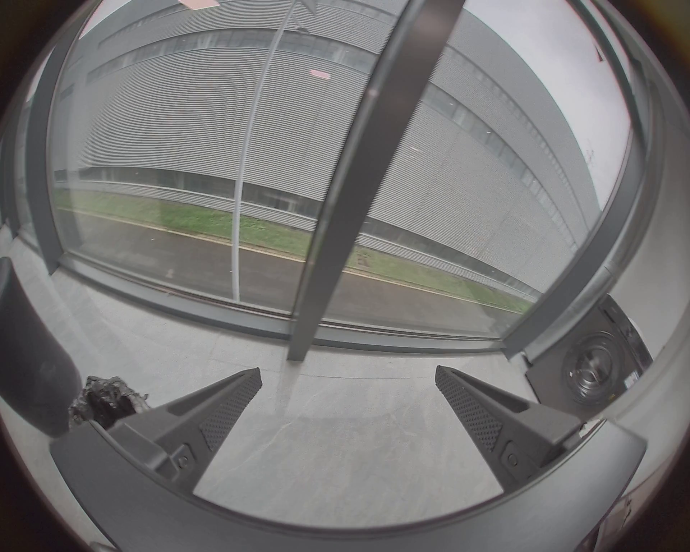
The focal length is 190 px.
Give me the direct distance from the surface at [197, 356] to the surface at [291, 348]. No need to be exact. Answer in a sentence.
distance from the surface at [197, 356] to the surface at [291, 348] is roughly 13 inches

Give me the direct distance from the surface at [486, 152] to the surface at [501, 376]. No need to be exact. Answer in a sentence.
distance from the surface at [486, 152] to the surface at [501, 376] is roughly 49 inches

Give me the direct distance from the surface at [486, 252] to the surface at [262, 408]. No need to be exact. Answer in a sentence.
distance from the surface at [486, 252] to the surface at [262, 408] is roughly 37 inches

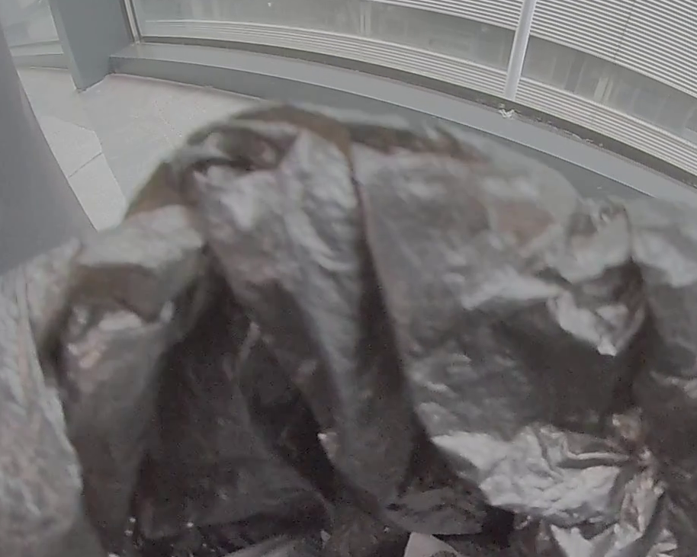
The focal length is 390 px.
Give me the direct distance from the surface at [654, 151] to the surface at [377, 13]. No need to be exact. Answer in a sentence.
distance from the surface at [654, 151] to the surface at [377, 13] is roughly 16 inches

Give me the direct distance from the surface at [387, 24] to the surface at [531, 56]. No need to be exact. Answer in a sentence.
distance from the surface at [387, 24] to the surface at [531, 56] is roughly 8 inches

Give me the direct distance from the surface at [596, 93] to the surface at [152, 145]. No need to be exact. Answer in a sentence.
distance from the surface at [596, 93] to the surface at [152, 145] is roughly 24 inches

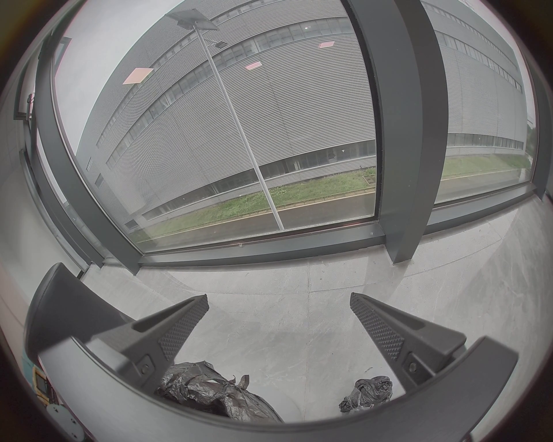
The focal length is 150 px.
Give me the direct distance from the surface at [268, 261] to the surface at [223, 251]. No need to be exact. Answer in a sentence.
distance from the surface at [268, 261] to the surface at [223, 251] is roughly 8 inches

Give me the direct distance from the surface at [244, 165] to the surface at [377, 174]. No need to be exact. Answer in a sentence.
distance from the surface at [244, 165] to the surface at [377, 174] is roughly 15 inches

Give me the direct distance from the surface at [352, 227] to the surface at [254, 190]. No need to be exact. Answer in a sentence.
distance from the surface at [352, 227] to the surface at [254, 190] is roughly 13 inches

